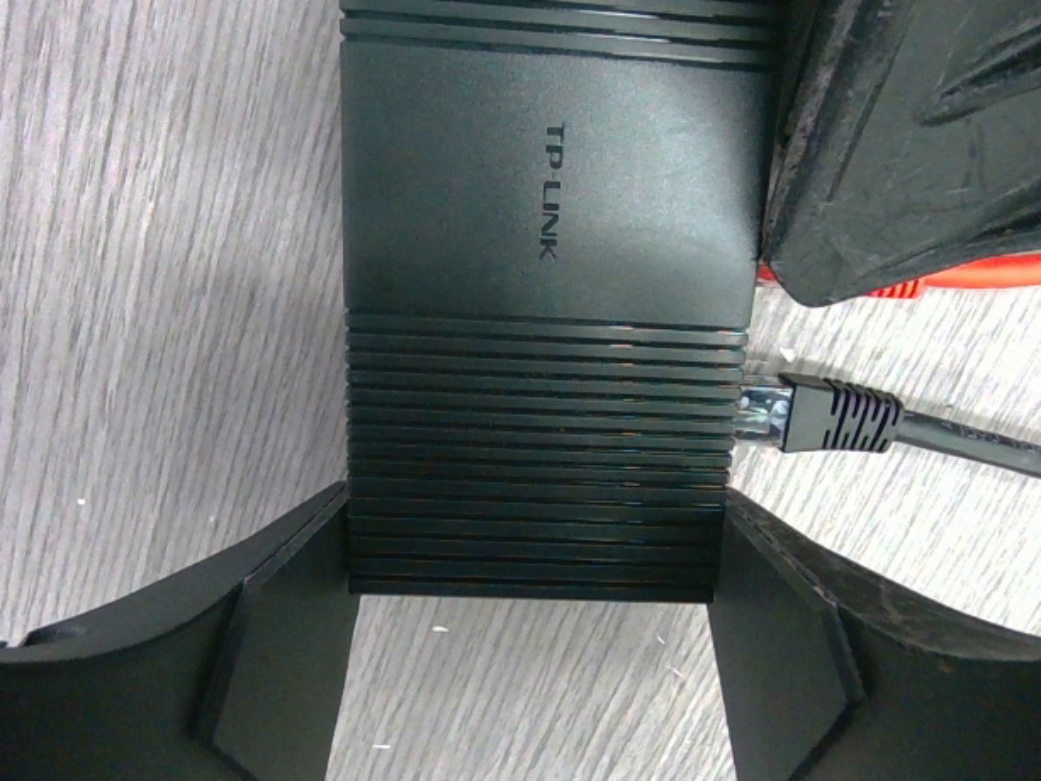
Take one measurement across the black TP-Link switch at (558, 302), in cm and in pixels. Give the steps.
True size ≈ 6.4 cm
Opposite edges: (345, 302), (751, 302)
Apparent size = 751 - 345 = 406 px
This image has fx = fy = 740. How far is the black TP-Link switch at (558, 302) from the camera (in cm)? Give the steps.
Depth = focal length * true size / apparent size = 740 * 6.4 / 406 = 11.7 cm
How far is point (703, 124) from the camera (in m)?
0.11
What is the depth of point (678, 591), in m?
0.13
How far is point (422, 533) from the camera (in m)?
0.12
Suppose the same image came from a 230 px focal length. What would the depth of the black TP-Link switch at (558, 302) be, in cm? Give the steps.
Depth = focal length * true size / apparent size = 230 * 6.4 / 406 = 3.6 cm
